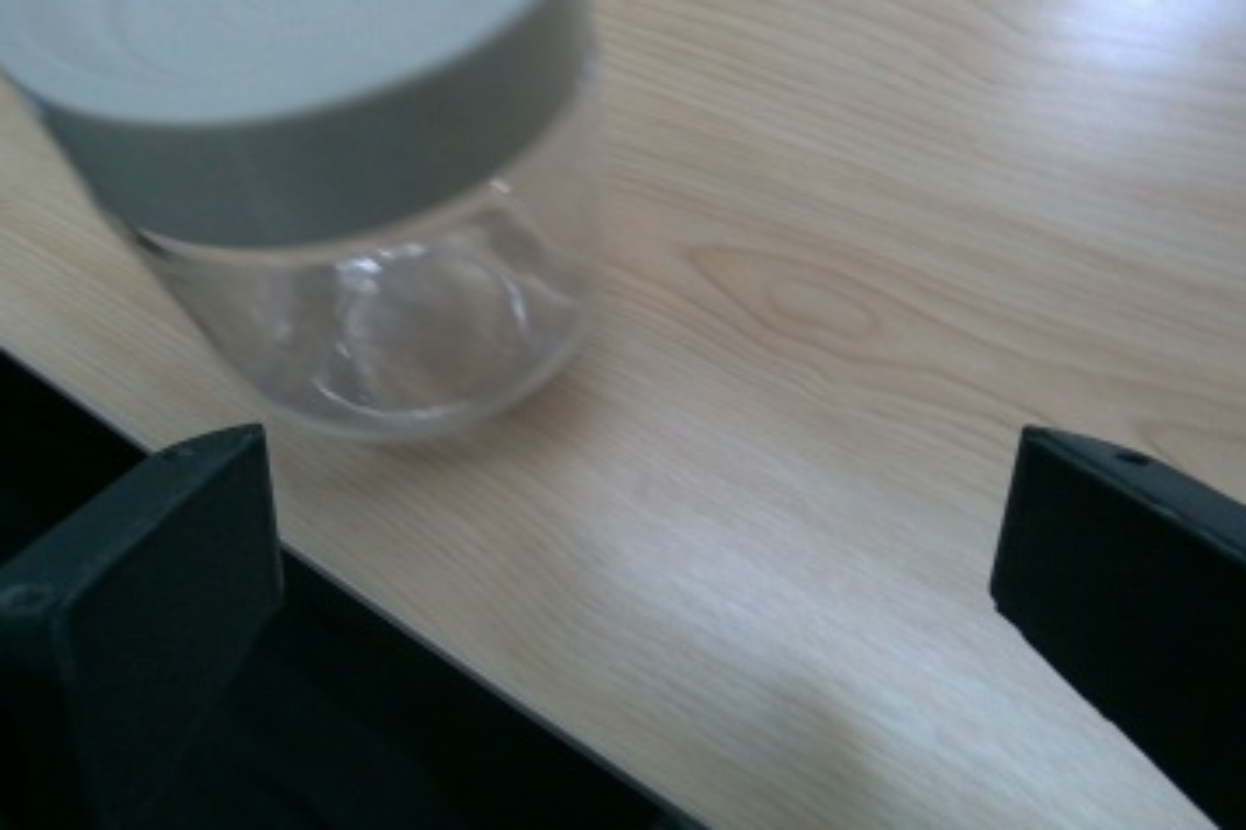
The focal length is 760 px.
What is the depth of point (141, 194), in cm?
9.0
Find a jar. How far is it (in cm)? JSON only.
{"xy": [323, 138], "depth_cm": 8.3}
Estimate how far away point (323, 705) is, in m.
0.133
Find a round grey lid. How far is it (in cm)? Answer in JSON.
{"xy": [264, 117], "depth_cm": 8.0}
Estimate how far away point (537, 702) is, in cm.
13.0
